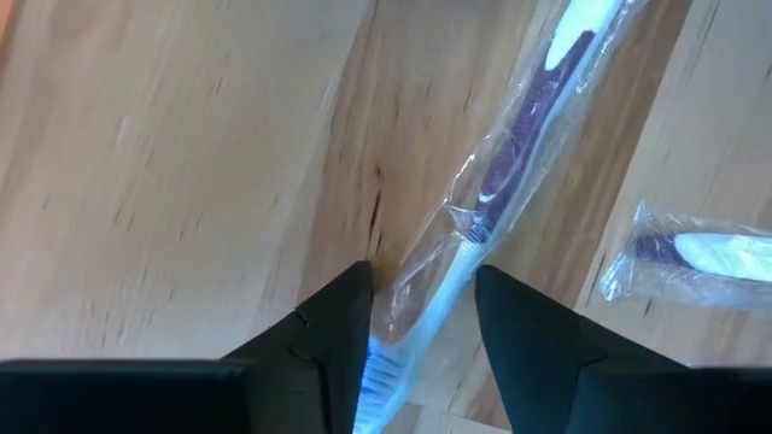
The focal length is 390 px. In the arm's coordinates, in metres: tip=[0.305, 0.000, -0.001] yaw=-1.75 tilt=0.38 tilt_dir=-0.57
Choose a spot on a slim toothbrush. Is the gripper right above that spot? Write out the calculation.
Slim toothbrush: at (484, 229)
Spot straight below the gripper: (424, 288)
Error right in the picture ~ 0.012 m
Error up in the picture ~ 0.016 m
Picture right, in the arm's axes = (cos(yaw), sin(yaw)) = (cos(-1.75), sin(-1.75)) = (-0.178, -0.984)
Picture up, in the arm's axes = (-sin(yaw), cos(yaw)) = (0.984, -0.178)
Move = error right * picture right + error up * picture up = 0.012 * (-0.178, -0.984) + 0.016 * (0.984, -0.178) = (0.014, -0.015) m
Goal = tip + move = (0.305, 0.000) + (0.014, -0.015) = (0.319, -0.015) m
Length of the move = sqrt(0.014**2 + (-0.015)**2) = 0.021 m
Lined up (within 0.02 m)? 0.021 >= 0.02, so no
